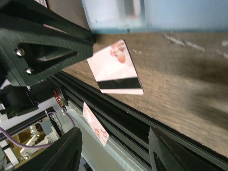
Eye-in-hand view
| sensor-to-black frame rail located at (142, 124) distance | 166 mm. |
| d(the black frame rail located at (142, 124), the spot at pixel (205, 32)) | 121 mm. |
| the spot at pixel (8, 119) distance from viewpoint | 648 mm. |
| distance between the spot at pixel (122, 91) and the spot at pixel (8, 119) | 722 mm. |
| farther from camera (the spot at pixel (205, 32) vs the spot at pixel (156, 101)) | The spot at pixel (156, 101). |
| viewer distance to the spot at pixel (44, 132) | 1355 mm. |
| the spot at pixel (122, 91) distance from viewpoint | 158 mm. |
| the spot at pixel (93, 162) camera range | 567 mm. |
